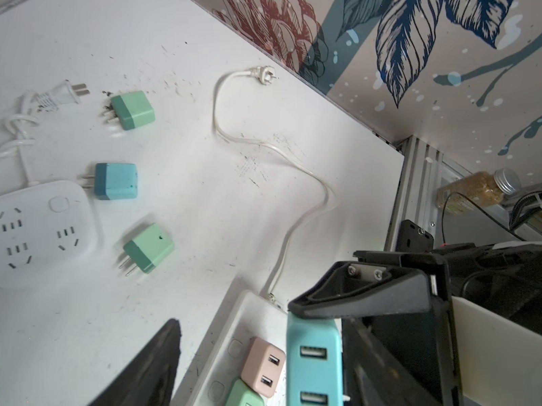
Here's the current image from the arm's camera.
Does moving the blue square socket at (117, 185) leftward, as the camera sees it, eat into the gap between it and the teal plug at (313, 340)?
No.

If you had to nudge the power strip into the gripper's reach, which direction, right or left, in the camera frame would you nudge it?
Right.

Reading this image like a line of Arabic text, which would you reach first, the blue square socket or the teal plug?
The teal plug.

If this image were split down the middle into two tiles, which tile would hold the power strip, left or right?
Left.

